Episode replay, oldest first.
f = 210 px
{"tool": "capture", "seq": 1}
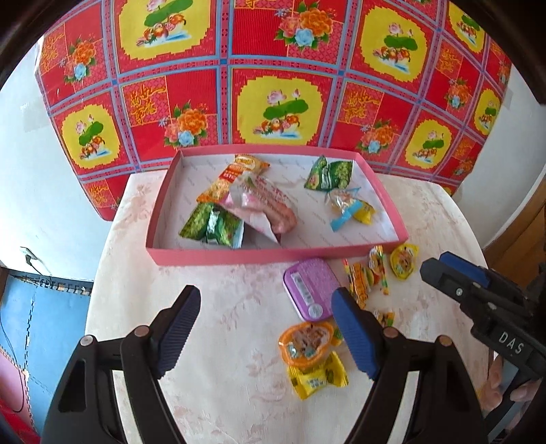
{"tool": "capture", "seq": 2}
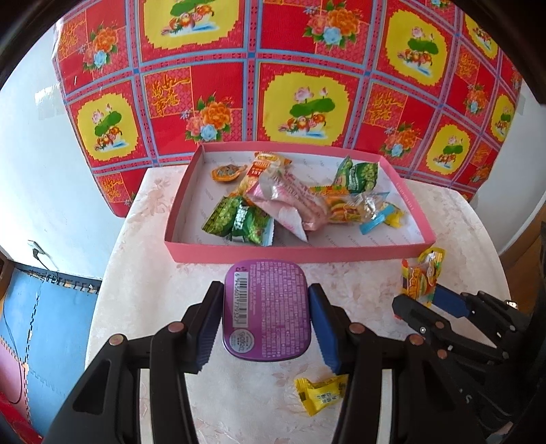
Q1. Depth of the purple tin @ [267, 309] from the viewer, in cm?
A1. about 10.4 cm

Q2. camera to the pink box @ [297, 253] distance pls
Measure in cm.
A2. about 17.3 cm

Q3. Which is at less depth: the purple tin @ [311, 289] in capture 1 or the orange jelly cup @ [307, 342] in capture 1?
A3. the orange jelly cup

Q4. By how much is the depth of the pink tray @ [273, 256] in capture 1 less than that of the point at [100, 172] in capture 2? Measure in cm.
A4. 8.1 cm

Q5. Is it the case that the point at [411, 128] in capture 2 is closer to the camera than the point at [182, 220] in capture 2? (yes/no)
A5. no

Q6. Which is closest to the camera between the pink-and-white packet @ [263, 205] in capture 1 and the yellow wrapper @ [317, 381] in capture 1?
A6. the yellow wrapper

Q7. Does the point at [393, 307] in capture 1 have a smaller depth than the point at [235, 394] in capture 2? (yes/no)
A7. no

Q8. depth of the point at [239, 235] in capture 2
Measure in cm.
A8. about 18.6 cm

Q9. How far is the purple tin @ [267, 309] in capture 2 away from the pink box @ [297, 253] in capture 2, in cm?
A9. about 7.7 cm

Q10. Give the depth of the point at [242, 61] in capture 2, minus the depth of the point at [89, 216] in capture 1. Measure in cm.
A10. -16.3 cm

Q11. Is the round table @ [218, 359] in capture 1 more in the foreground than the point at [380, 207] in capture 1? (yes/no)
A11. yes

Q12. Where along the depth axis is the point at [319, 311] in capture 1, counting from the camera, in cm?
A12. about 16.4 cm

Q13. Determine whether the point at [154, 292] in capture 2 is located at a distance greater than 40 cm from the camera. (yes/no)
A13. no

